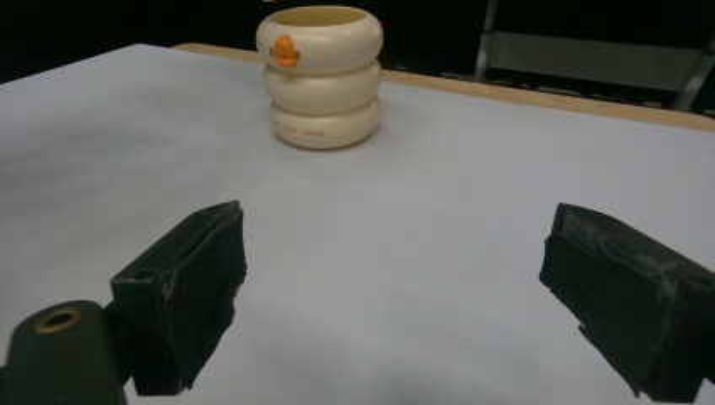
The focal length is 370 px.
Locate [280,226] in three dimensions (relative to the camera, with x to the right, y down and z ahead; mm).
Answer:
(-50, 17, 242)

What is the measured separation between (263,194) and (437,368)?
169 millimetres

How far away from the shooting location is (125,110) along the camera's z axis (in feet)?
1.291

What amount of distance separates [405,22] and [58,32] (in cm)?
141.5

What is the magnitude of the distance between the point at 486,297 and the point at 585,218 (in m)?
0.126

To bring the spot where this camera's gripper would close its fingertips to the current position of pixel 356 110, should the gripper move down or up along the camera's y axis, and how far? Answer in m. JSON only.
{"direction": "up", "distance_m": 0.082}

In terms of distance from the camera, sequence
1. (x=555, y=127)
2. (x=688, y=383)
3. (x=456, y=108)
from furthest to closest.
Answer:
(x=456, y=108) → (x=555, y=127) → (x=688, y=383)

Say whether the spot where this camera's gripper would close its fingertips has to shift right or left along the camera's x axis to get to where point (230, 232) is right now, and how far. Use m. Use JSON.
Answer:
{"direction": "left", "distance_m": 0.037}

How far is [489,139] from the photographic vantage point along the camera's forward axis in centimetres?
32.9

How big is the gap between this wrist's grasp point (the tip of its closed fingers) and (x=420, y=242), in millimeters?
121

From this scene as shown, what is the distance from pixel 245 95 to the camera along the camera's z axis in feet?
1.386

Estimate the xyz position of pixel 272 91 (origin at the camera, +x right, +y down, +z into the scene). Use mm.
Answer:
(-69, -89, 297)

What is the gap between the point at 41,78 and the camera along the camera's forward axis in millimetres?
478

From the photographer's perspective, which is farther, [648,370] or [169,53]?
[169,53]

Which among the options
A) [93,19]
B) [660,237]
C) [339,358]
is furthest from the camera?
[93,19]

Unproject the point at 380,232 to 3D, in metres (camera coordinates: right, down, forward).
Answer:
(0.015, 0.019, 0.236)

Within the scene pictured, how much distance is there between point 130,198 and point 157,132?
10.8cm

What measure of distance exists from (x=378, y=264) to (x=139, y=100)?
0.362m

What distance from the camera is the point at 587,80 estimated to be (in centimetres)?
149.5

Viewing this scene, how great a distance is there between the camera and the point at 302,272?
211 mm

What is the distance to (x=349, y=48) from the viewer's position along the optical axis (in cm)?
27.0

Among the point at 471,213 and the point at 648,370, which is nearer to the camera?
the point at 648,370

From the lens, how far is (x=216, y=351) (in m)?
0.173

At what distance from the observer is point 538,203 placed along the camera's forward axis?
0.837ft

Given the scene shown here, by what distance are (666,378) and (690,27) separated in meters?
1.812

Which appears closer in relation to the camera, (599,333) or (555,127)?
(599,333)

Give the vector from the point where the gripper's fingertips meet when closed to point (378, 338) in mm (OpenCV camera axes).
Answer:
(2, 59, 65)
